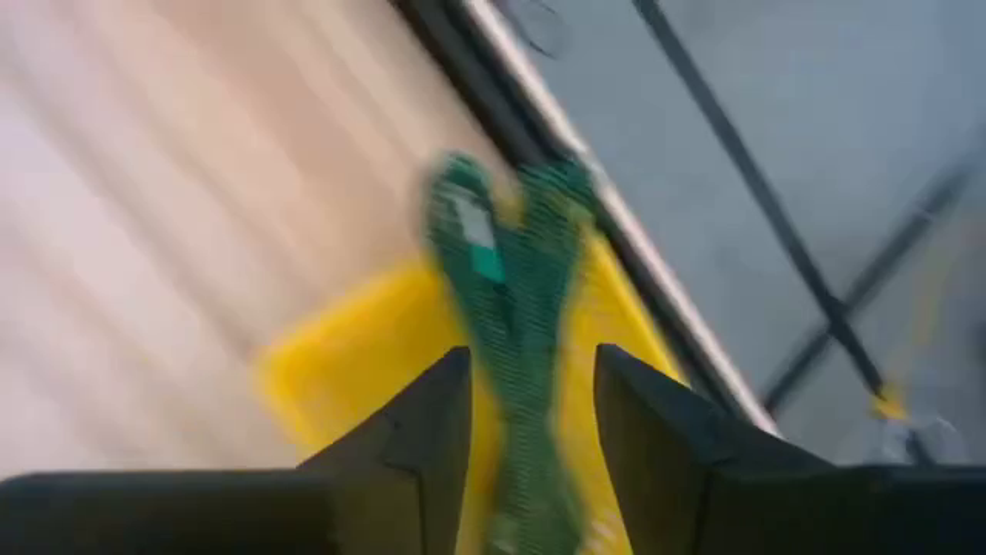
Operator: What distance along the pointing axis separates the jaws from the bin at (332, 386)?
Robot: 1.4 inches.
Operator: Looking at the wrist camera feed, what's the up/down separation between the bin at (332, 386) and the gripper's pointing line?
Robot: 1.1 inches down.
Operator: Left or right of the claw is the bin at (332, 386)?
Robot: Left.
